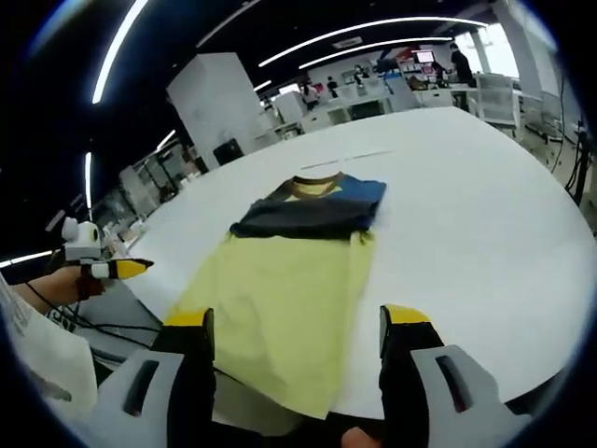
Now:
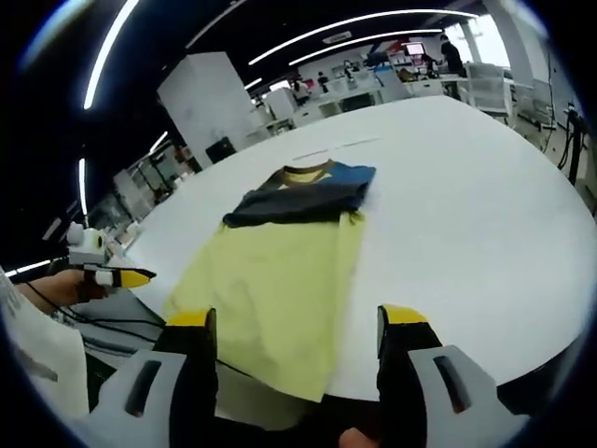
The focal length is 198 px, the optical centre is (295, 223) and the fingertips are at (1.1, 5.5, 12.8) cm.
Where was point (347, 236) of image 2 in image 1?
[358, 256]
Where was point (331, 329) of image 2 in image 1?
[338, 349]
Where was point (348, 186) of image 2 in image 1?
[359, 203]
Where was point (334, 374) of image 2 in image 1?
[339, 392]
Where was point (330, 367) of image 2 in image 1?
[336, 385]
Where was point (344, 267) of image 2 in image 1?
[354, 286]
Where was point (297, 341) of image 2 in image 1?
[303, 359]
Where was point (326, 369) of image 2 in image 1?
[331, 386]
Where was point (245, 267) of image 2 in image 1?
[252, 280]
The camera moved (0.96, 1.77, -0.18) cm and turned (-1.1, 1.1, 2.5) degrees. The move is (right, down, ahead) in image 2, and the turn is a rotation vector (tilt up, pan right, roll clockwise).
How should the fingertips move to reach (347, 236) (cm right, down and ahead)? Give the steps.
In image 1: (358, 256)
Lens distortion: too large to triangulate
Depth by eye ≈ 24.8 cm
Right of the camera = (x − centre x) × depth ÷ focal length = (347 − 295) × 24.8 ÷ 198 = 6.5 cm
Down from the camera = (y − centre y) × depth ÷ focal length = (236 − 223) × 24.8 ÷ 198 = 1.6 cm
From the fingertips = (right, down, depth) − fingertips = (6.5, 1.6, 24.8) − (1.1, 5.5, 12.8) = (5.4, -3.9, 12.0) cm
Between the fingers? no
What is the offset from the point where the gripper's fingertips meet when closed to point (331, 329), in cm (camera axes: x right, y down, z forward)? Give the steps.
In image 1: (338, 349)
Lens distortion: too large to triangulate
Depth by eye ≈ 16.3 cm
Right of the camera ≈ 3.3 cm
Down from the camera ≈ 9.9 cm
From the fingertips = (right, down, depth) − fingertips = (3.3, 9.9, 16.3) − (1.1, 5.5, 12.8) = (2.2, 4.4, 3.5) cm
Between the fingers? no
